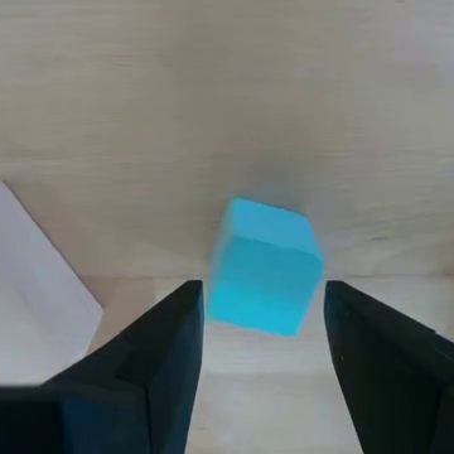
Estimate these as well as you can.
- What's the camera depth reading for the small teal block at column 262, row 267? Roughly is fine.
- 11cm.
